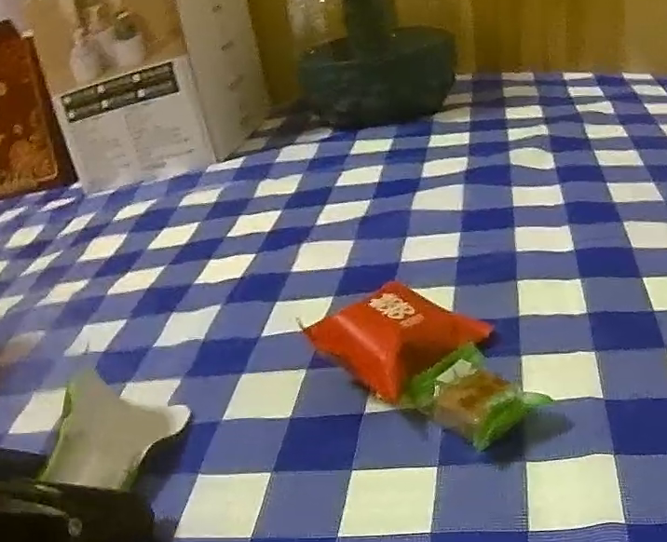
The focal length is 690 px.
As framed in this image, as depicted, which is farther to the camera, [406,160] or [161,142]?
[161,142]

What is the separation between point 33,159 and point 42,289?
244 mm

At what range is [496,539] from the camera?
176mm

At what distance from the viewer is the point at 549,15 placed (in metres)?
0.58

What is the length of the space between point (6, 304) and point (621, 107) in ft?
1.51

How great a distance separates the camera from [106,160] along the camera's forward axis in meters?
0.56

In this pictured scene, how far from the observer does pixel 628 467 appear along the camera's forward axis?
189mm

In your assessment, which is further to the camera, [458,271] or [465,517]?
[458,271]

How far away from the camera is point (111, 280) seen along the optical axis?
1.298 ft

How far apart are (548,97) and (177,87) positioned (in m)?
0.29

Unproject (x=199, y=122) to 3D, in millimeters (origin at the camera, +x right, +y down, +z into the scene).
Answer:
(-104, -116, 524)

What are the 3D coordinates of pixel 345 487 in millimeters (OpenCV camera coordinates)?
(3, 66, 208)

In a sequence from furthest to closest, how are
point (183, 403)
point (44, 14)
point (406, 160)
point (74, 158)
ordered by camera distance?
point (74, 158)
point (44, 14)
point (406, 160)
point (183, 403)

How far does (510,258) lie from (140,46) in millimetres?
340

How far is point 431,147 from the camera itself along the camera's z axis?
47.4 centimetres

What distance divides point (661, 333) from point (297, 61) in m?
0.39

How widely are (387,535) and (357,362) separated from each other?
0.211ft

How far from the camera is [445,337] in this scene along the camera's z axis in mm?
246

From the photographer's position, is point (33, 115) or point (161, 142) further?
point (33, 115)

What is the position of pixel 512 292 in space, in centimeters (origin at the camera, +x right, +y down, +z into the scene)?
(7.5, 0.8, 28.9)

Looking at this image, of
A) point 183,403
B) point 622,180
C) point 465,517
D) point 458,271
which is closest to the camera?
point 465,517

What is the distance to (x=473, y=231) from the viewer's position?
34.8 cm

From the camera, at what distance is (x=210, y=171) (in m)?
0.51
